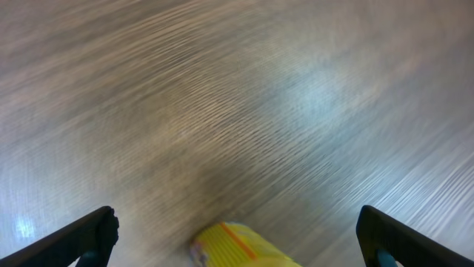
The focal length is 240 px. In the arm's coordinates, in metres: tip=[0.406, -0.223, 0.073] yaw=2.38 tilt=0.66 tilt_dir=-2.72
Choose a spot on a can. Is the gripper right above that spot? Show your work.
Can: at (227, 245)
Spot straight below the gripper: (203, 196)
Gap right in the picture ≈ 0.011 m
Gap up in the picture ≈ -0.026 m
Picture right, in the arm's axes = (cos(yaw), sin(yaw)) = (cos(2.38), sin(2.38)) = (-0.724, 0.690)
Picture up, in the arm's axes = (-sin(yaw), cos(yaw)) = (-0.690, -0.724)
Move = gap right · picture right + gap up · picture up = 0.011 · (-0.724, 0.690) + (-0.026) · (-0.690, -0.724) = (0.010, 0.026) m
Goal = tip + move = (0.406, -0.223) + (0.010, 0.026) = (0.416, -0.197) m
Distance to move = √(0.010² + 0.026²) = 0.028 m
Lined up (within 0.02 m)? 0.028 ≥ 0.02, so no
